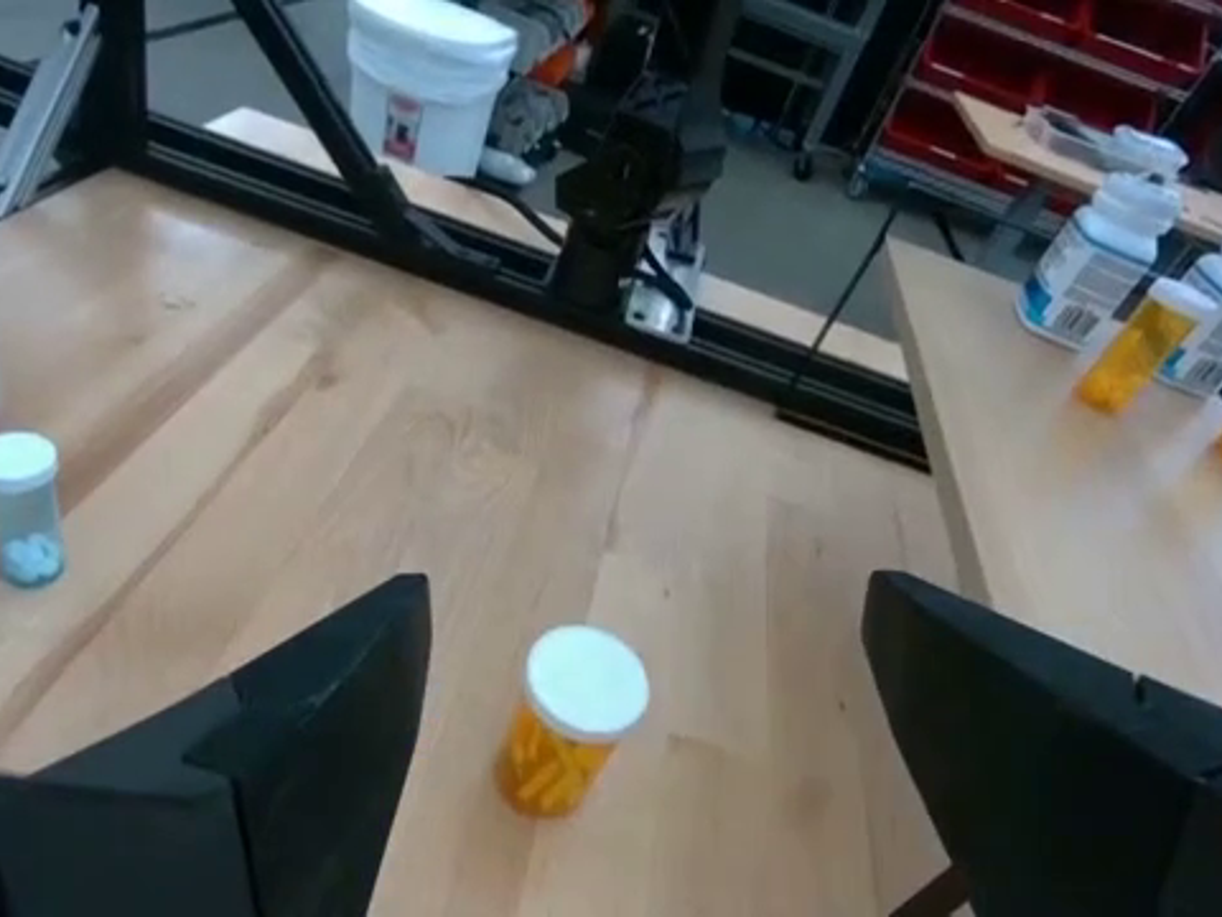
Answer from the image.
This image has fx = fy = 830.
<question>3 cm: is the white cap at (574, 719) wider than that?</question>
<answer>Yes.</answer>
